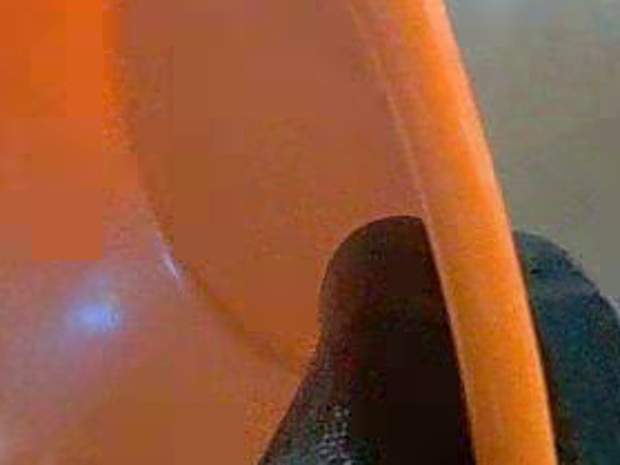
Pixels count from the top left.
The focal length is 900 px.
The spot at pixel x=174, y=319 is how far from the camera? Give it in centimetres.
18.1 centimetres.
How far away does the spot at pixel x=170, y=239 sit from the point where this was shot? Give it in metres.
0.177 metres.
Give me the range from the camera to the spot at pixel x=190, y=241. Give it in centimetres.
17.3 centimetres.
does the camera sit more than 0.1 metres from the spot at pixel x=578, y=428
No.
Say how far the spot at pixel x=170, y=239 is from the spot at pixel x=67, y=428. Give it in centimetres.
5.1 centimetres.
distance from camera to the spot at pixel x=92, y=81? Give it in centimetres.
17.1 centimetres.
